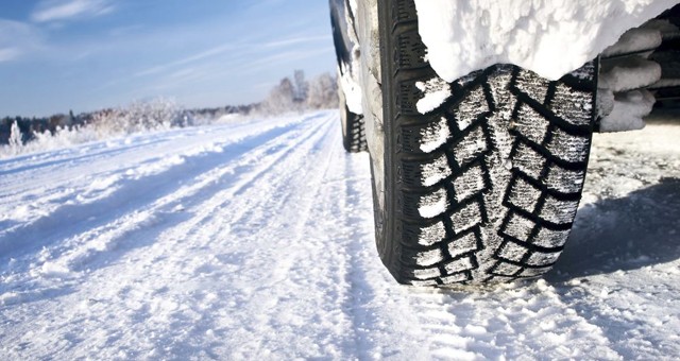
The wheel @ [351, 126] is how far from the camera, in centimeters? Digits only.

311.1

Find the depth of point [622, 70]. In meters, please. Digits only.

1.104

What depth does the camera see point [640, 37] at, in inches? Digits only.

42.0

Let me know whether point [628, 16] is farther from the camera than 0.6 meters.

Yes

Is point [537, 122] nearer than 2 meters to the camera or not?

Yes

